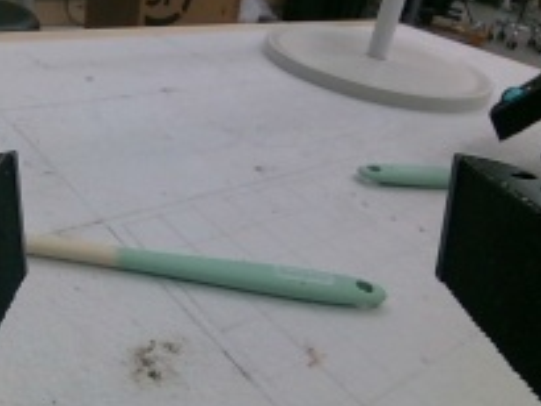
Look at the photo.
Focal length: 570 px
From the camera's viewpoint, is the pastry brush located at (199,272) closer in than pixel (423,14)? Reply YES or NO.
YES
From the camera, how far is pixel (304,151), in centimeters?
35 cm
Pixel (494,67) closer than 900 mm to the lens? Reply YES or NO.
YES
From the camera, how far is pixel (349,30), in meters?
0.64 m
